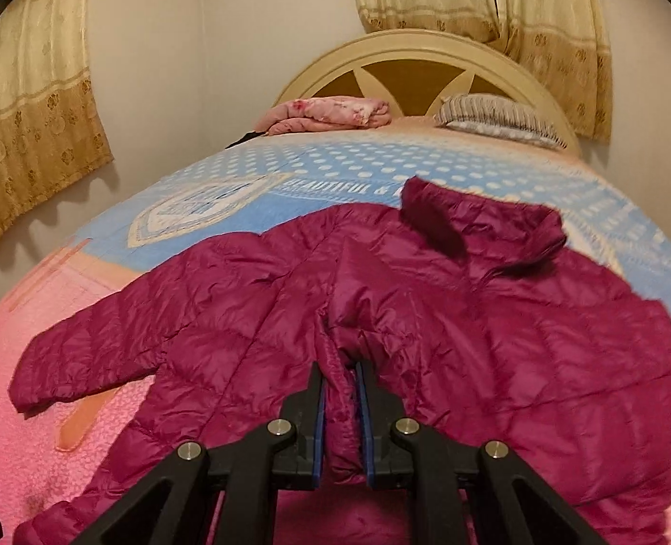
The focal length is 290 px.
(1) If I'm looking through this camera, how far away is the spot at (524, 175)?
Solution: 58.1 cm.
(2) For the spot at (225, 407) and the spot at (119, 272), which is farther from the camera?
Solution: The spot at (119, 272).
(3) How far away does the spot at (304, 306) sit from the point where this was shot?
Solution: 22.9 cm.
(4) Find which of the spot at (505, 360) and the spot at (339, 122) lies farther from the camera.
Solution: The spot at (339, 122).
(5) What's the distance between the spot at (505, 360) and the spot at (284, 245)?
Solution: 24.1 cm.
